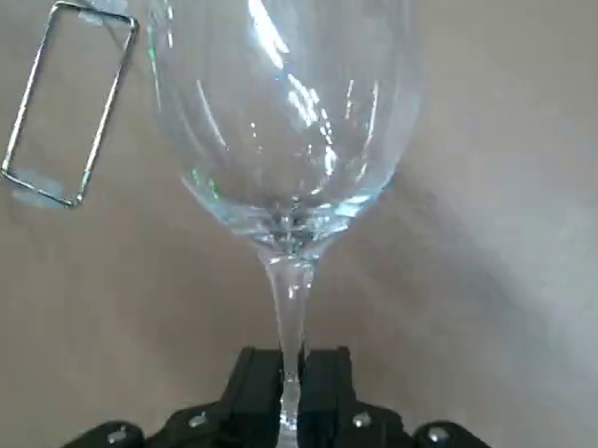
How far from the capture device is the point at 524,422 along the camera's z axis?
29.2 centimetres

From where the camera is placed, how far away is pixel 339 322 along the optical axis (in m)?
0.347

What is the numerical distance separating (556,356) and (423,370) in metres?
0.091

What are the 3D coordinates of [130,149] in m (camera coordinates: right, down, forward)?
(-0.163, -0.073, 0.441)

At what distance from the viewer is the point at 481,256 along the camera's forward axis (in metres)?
0.312

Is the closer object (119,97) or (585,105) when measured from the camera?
(585,105)

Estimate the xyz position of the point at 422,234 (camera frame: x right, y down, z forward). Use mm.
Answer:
(93, 8, 329)

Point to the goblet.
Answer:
(285, 100)

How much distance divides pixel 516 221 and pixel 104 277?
14.66 inches

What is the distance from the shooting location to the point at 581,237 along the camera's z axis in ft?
0.949

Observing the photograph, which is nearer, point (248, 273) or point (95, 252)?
point (248, 273)

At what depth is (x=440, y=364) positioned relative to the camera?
12.43 inches

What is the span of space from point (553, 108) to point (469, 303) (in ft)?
0.497

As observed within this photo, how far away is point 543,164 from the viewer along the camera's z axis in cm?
30.2

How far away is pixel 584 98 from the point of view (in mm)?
296

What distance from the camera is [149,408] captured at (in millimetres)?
407

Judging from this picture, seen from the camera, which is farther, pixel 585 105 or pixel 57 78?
pixel 57 78

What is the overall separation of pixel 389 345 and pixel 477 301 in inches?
2.88
